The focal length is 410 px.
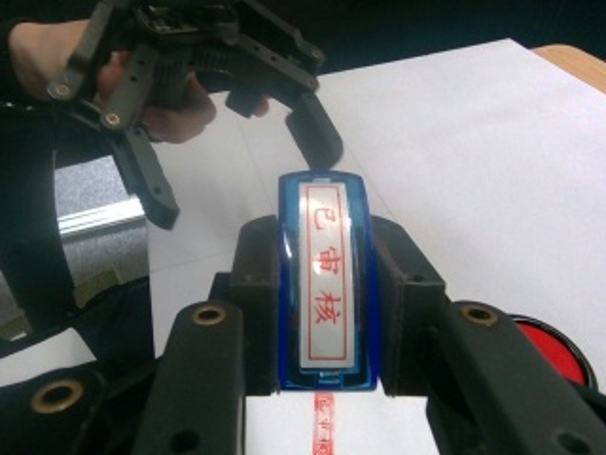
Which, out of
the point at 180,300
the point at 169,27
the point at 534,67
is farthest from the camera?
the point at 534,67

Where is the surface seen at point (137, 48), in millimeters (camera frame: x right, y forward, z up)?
(-76, 183, 82)

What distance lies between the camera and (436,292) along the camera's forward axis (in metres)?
0.070

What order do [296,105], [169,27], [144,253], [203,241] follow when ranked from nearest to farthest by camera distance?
[169,27] → [296,105] → [203,241] → [144,253]

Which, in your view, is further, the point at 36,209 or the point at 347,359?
the point at 36,209

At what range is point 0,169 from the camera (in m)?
0.325

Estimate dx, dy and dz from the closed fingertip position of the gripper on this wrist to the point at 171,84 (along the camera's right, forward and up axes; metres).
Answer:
(-0.073, 0.103, 0.083)

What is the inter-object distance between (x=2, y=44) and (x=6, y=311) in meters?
1.111

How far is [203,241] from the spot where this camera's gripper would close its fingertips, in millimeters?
232

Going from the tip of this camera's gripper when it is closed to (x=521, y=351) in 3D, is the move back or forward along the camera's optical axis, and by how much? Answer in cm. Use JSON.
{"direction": "back", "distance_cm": 5.2}

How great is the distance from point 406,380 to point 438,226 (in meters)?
0.278

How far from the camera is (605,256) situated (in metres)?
0.311

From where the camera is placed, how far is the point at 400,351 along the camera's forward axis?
72 millimetres

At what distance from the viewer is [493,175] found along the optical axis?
1.232 ft

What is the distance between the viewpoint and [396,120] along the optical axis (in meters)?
0.438

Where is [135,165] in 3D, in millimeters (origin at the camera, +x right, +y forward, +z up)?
(-71, 170, 26)

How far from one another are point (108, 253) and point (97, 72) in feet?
3.707

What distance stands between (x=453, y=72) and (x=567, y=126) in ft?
0.470

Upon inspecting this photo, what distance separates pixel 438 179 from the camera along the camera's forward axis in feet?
1.229

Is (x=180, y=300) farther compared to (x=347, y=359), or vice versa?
(x=180, y=300)

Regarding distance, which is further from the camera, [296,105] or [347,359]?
[296,105]

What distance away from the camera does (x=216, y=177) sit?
0.384m

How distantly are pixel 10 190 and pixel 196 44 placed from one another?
257mm

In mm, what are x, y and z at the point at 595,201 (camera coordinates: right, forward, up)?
(241, 350, 21)

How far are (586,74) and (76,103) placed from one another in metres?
0.586

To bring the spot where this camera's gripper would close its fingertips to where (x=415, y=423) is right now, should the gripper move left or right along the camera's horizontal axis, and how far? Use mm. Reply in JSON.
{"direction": "right", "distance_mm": 60}

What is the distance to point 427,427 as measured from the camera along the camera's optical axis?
230 millimetres
